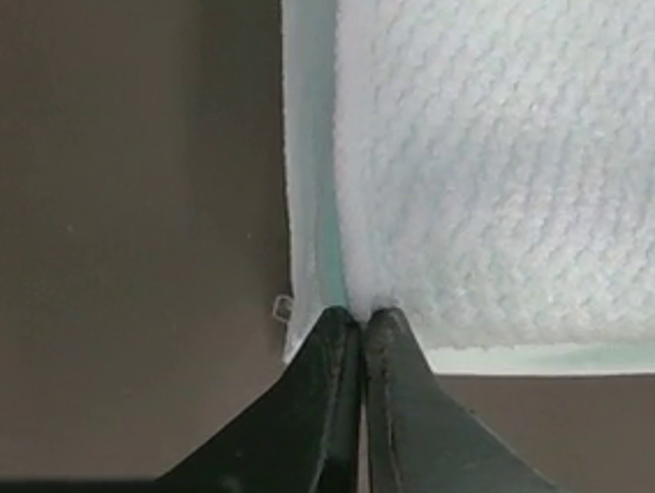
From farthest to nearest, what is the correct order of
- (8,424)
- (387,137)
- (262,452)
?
(8,424) > (387,137) > (262,452)

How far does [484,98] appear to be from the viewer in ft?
0.525

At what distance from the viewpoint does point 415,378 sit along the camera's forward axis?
0.111 metres

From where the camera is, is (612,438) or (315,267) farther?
(612,438)

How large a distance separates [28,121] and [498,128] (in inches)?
3.41

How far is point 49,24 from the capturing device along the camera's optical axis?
0.165 metres

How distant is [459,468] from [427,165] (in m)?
0.084

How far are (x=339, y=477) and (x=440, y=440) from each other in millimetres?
11

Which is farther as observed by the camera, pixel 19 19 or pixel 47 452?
pixel 47 452

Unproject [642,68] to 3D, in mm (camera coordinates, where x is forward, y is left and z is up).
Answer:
(166, -59, 33)

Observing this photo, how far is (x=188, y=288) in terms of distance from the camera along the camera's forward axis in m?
0.183

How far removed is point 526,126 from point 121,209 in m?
0.079

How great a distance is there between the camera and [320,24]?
0.529 feet

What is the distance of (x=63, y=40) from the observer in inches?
6.55

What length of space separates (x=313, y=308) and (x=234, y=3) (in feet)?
0.196

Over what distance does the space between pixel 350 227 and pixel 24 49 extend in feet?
0.224

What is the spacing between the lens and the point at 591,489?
0.698ft

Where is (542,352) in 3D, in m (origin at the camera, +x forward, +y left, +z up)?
(0.189, -0.045, -0.022)

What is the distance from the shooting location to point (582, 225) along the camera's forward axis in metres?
0.166

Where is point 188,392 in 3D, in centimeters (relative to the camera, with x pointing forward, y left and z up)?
(18.8, 2.8, -3.0)

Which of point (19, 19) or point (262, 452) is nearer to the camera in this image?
point (262, 452)

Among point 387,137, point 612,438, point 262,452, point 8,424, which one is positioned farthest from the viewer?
point 612,438

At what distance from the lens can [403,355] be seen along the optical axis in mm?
121
